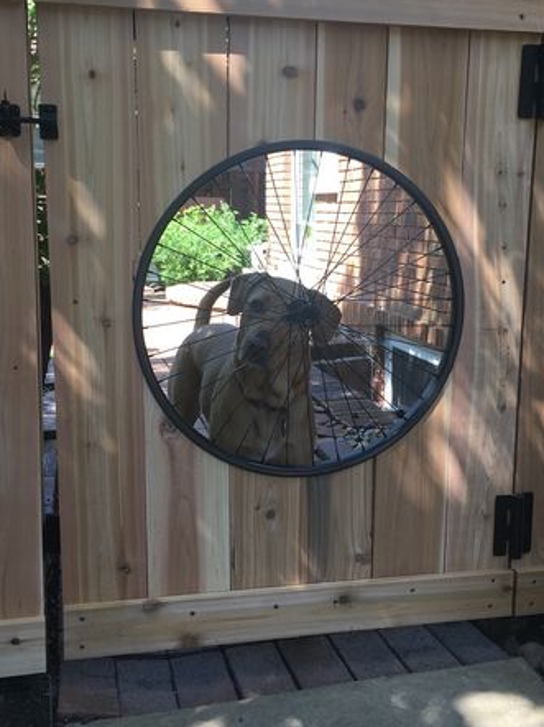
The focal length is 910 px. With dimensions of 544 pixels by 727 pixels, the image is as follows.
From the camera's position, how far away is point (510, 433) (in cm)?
265

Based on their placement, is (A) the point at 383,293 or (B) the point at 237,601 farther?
(A) the point at 383,293

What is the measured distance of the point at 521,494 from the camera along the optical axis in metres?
2.69

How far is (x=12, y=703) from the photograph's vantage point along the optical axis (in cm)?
234

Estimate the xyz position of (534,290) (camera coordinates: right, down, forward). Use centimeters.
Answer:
(76, -21, 260)

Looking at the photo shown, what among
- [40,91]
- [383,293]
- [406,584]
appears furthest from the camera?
[383,293]

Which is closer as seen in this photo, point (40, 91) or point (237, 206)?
point (40, 91)

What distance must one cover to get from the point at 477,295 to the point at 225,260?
831mm

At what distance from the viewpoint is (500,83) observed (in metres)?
2.49

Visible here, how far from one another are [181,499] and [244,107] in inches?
41.1

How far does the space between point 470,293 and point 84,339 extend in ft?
3.50

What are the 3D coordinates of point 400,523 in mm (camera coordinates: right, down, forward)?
(370, 462, 2617)

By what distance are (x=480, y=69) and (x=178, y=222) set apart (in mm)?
941

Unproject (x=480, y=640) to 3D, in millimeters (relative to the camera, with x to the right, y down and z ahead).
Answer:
(617, 819, 2678)

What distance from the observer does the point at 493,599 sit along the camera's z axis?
2722 millimetres

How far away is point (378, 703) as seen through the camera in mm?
2348

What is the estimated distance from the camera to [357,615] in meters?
2.64

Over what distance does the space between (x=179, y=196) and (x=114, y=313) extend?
0.34 meters

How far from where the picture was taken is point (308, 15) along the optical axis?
2.31 metres

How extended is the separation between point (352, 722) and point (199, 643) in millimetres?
504

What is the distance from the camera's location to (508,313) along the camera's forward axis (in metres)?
2.59

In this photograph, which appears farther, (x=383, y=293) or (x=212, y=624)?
(x=383, y=293)

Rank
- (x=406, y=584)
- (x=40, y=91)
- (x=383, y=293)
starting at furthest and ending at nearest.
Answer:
(x=383, y=293) → (x=406, y=584) → (x=40, y=91)
